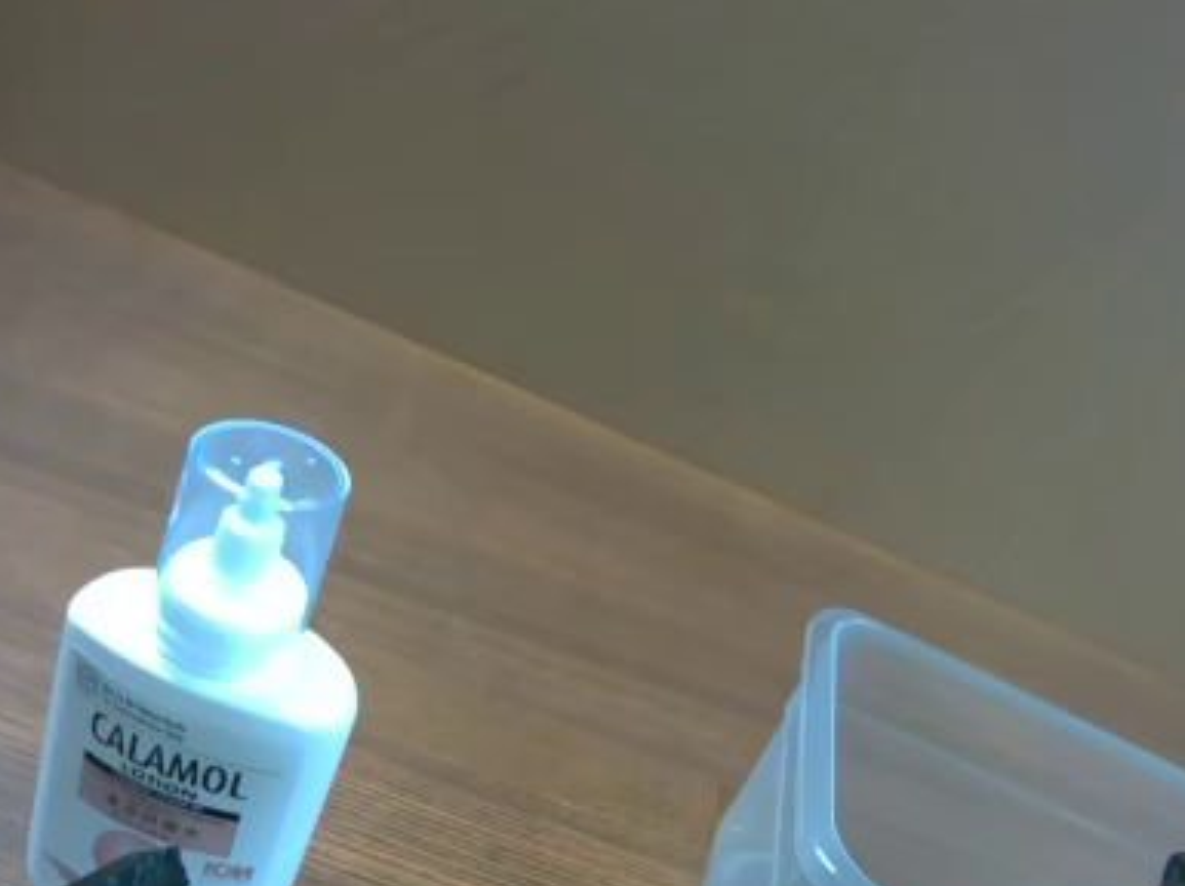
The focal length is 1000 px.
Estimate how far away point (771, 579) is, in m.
0.549
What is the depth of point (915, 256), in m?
0.561
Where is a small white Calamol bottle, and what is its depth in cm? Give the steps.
Pixel: (204, 696)
Edges: (67, 629), (346, 734)
Apparent size = sqrt((346 - 67)^2 + (734 - 629)^2) = 298 px
Real size: about 5.8 cm
Distance = focal length * real size / apparent size = 1000 * 5.8 / 298 = 19.5 cm
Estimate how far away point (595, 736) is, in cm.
38.0
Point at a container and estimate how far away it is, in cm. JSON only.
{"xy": [952, 835], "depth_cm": 36.7}
